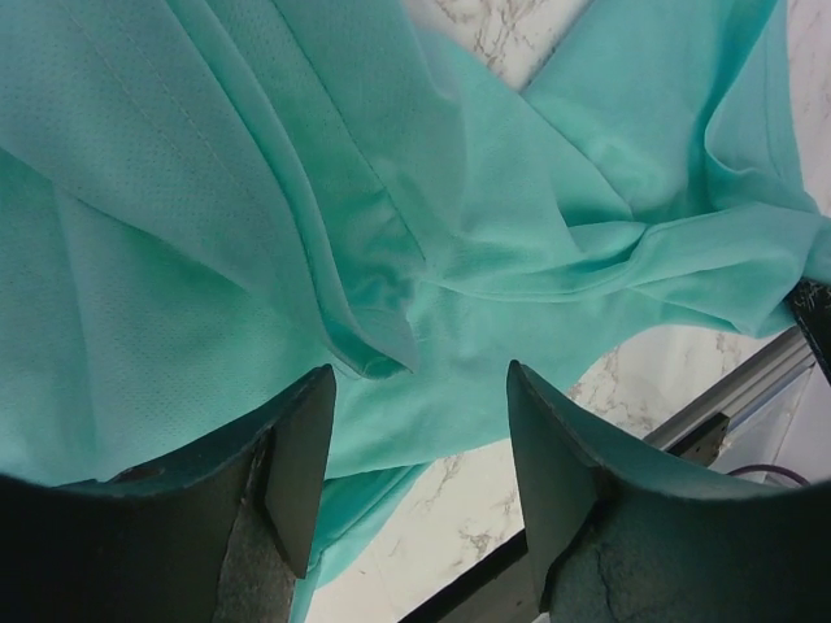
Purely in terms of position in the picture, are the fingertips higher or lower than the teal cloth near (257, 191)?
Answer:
Lower.
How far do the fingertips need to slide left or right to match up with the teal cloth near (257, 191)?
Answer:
1.6 in left.
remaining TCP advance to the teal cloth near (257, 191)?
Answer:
1.1 in.
